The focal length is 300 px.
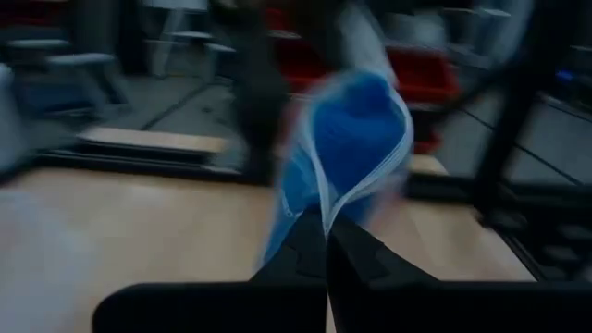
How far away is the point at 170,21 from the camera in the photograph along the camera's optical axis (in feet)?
12.609

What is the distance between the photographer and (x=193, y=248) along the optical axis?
0.355 m

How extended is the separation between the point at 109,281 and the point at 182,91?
3.811 m

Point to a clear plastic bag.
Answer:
(356, 120)

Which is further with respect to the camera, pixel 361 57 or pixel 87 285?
pixel 87 285

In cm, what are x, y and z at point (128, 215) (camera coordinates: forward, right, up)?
(39.9, -22.8, -6.2)

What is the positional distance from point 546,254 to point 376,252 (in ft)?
1.924

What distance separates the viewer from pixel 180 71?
4.120m

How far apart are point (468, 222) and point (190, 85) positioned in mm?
4060

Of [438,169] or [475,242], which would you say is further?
[438,169]

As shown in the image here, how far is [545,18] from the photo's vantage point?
340mm

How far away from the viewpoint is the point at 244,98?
423 millimetres

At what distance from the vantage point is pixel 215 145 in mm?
613

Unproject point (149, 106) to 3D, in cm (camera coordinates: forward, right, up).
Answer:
(309.4, -154.3, 64.3)

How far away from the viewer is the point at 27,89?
1674 millimetres

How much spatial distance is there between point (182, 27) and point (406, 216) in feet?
14.042

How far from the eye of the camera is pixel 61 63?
142.9cm

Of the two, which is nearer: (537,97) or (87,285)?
(87,285)
